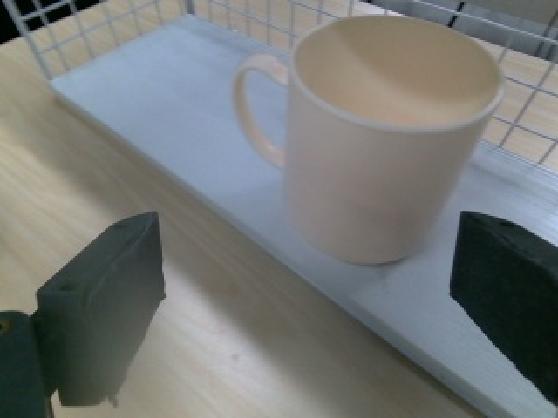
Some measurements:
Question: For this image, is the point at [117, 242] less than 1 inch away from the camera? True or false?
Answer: False

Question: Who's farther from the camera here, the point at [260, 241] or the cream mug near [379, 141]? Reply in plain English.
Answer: The point at [260, 241] lies farther out.

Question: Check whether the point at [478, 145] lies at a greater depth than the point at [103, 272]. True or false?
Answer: True

